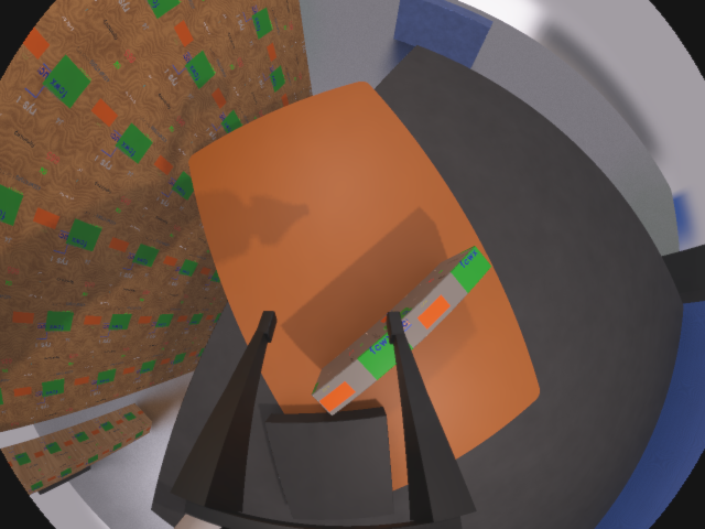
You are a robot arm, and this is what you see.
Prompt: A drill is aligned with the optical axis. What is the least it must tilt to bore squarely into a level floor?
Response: around 9°

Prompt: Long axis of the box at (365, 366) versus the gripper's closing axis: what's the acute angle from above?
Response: around 41°

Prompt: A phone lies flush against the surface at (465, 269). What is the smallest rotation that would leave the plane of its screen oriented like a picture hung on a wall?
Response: around 90°

